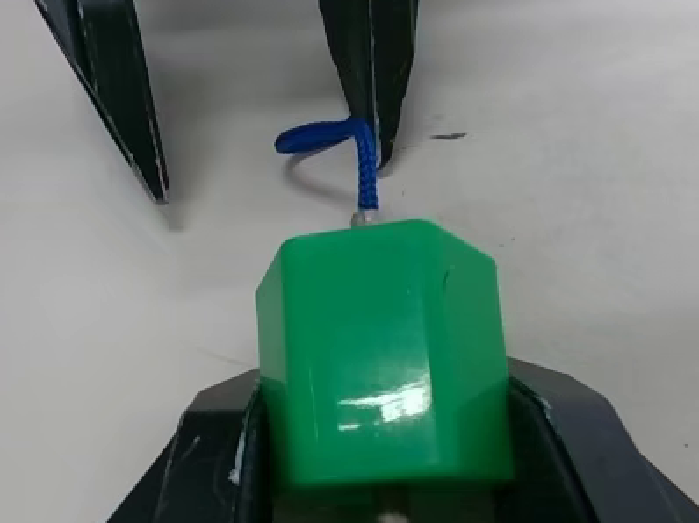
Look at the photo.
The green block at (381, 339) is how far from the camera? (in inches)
The green block at (381, 339) is at a depth of 3.2 in.
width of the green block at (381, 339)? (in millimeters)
The width across the green block at (381, 339) works out to 31 mm.
